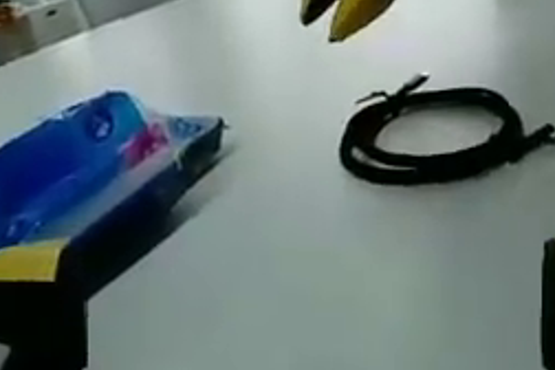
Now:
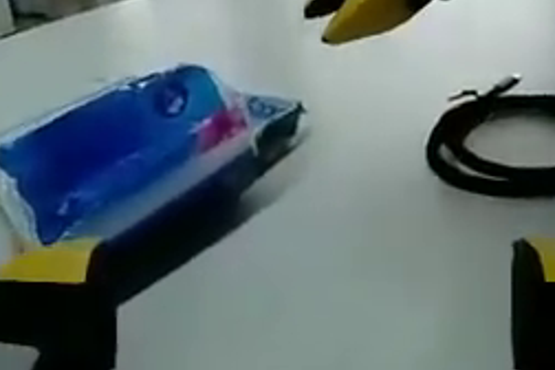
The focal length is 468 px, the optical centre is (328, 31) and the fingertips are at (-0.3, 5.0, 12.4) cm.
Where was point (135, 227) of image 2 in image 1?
[76, 240]
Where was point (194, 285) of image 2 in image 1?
[137, 291]
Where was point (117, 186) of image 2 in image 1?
[57, 205]
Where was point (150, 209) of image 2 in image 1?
[87, 224]
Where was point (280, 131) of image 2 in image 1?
[205, 146]
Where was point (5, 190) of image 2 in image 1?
out of view
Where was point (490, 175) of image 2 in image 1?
[398, 166]
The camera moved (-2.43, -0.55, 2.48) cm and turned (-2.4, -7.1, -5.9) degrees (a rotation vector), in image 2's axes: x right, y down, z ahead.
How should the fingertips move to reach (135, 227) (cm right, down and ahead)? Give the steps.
Same point in image 1: (76, 240)
Lens distortion: too large to triangulate
Depth ≈ 19.8 cm
Right of the camera ≈ -9.3 cm
Down from the camera ≈ 9.5 cm
Offset = (right, down, depth) - fingertips = (-9.3, 9.5, 19.8) - (-0.3, 5.0, 12.4) = (-9.0, 4.5, 7.4) cm
Would the fingertips close on that exact spot? no
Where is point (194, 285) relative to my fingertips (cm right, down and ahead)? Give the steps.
Same point in image 1: (137, 291)
Lens distortion: too large to triangulate
Depth ≈ 19.3 cm
Right of the camera ≈ -6.4 cm
Down from the camera ≈ 12.1 cm
Offset = (right, down, depth) - fingertips = (-6.4, 12.1, 19.3) - (-0.3, 5.0, 12.4) = (-6.1, 7.1, 6.9) cm
Would the fingertips close on that exact spot? no
